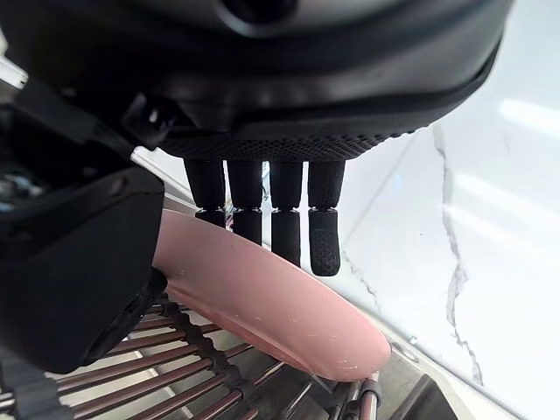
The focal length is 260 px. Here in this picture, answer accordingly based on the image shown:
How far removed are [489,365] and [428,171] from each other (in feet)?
0.962

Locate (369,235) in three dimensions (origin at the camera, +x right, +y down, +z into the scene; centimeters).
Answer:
(15.8, 2.9, 45.7)

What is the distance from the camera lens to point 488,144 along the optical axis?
412 millimetres

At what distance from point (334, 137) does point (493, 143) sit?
479 millimetres

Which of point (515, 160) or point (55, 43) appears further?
point (515, 160)

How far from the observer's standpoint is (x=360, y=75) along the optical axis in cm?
4.8

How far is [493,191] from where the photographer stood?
397 mm

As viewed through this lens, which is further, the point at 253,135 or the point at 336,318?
the point at 336,318

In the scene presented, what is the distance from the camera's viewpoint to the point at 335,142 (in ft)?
0.241

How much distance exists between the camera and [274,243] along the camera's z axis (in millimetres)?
135

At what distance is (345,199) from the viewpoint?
48.9cm

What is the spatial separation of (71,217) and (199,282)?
0.044 metres

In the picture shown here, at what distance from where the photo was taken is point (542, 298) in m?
0.346

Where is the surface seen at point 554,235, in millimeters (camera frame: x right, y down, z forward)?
(378, 23, 356)

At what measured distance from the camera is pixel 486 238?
38.9 centimetres

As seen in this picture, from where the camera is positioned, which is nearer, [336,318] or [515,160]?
[336,318]
